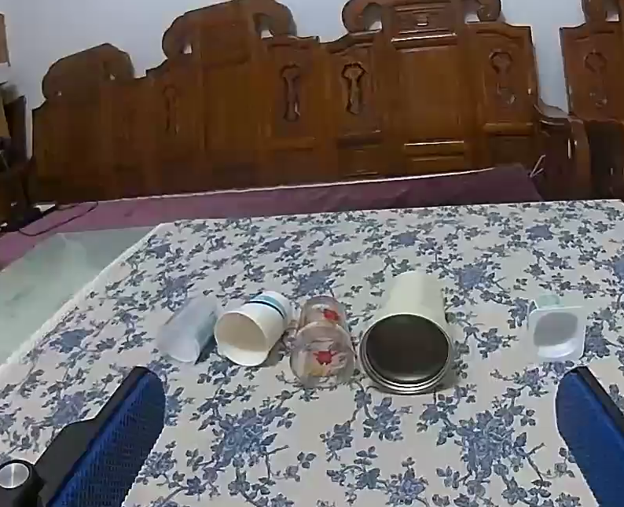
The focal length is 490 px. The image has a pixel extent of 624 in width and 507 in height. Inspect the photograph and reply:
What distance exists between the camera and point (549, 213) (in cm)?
81.5

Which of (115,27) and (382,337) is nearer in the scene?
(382,337)

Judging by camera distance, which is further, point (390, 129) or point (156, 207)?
point (156, 207)

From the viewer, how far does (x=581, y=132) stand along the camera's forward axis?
0.877 meters

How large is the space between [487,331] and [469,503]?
0.245 m

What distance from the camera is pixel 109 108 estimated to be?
1.848 m

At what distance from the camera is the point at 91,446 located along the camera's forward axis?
0.084 m

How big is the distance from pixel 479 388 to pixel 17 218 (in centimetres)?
198.1

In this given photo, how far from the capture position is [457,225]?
2.715ft

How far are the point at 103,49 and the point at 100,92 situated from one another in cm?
18.4

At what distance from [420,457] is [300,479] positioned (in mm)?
106

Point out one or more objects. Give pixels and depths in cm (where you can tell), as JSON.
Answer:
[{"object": "cream steel-lined tumbler", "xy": [409, 336], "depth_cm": 48.0}, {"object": "clear plastic cup", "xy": [189, 329]}, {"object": "small white cup", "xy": [556, 329], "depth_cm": 45.1}, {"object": "white paper cup", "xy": [252, 327], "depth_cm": 53.5}]

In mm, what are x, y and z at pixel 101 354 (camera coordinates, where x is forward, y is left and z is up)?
(617, 293, -139)

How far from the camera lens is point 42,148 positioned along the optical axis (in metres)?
1.999

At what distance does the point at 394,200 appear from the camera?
4.383 ft

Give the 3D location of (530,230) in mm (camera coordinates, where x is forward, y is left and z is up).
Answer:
(763, -369, 38)

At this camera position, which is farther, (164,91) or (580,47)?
(164,91)

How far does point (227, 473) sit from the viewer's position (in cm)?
40.6
